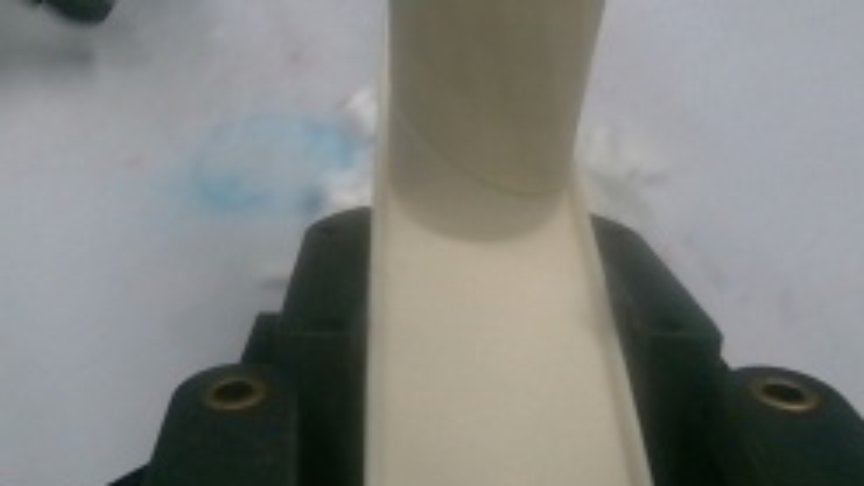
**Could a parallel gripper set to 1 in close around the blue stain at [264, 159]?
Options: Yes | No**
No

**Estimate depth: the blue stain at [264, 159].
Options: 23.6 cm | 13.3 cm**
23.6 cm

